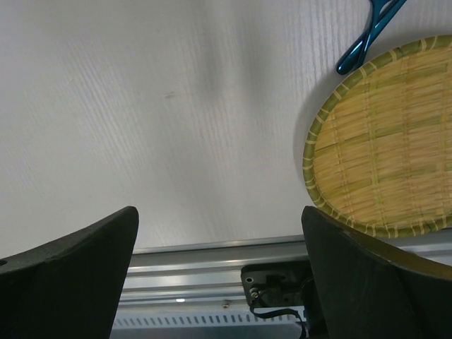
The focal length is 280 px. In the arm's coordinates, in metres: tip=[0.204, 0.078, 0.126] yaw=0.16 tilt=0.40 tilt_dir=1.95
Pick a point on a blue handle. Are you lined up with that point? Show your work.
Blue handle: pixel (371, 32)
Where the gripper would land: (232, 136)
Offset right in the picture ≈ 0.099 m
Offset up in the picture ≈ 0.085 m
Picture right, in the arm's axes = (cos(yaw), sin(yaw)) = (cos(0.16), sin(0.16)) = (0.987, 0.159)
Picture up, in the arm's axes = (-sin(yaw), cos(yaw)) = (-0.159, 0.987)
Move = offset right · picture right + offset up · picture up = 0.099 · (0.987, 0.159) + 0.085 · (-0.159, 0.987) = (0.084, 0.100) m
Goal = tip + move = (0.204, 0.078) + (0.084, 0.100) = (0.288, 0.178) m
Length of the move = √(0.084² + 0.100²) = 0.131 m
Lined up (within 0.02 m)? 0.131 ≥ 0.02, so no
